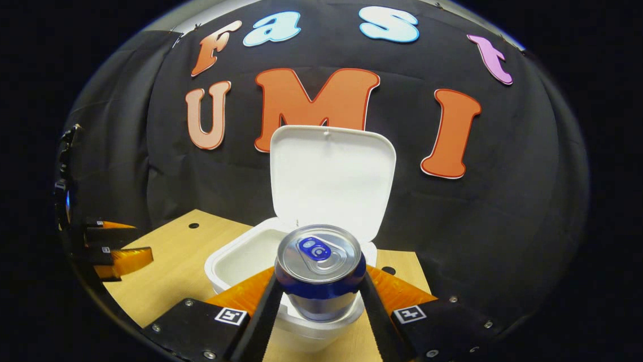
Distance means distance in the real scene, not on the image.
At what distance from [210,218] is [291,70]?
0.79m

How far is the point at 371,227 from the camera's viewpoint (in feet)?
0.91

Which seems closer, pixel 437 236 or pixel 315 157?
pixel 315 157

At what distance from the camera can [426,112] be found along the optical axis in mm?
410

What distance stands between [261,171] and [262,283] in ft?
1.70

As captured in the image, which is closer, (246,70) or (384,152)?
(384,152)

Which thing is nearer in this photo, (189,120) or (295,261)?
(295,261)

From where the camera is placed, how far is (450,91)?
1.195ft

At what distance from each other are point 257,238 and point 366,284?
0.23 meters

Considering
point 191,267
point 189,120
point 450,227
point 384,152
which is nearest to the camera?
point 384,152

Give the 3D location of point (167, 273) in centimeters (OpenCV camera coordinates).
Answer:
(-48.9, 30.9, 35.4)

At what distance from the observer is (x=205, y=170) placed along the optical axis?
26.20 inches

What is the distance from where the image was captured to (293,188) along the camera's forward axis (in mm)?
299

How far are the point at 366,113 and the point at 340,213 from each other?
0.32 m

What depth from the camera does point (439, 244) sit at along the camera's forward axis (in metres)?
0.52

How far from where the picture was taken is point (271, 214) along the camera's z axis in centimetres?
64.1

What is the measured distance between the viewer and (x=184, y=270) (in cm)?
39.6

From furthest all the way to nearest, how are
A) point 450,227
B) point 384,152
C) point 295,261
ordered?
point 450,227, point 384,152, point 295,261

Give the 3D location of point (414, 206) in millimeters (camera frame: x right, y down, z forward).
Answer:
(282, 79, 511)

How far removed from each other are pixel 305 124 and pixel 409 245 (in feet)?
1.81

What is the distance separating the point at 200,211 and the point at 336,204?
86.1 centimetres

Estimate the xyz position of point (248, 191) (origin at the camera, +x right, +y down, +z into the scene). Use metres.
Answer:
(-0.260, 0.036, 0.631)

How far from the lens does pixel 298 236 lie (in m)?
0.12
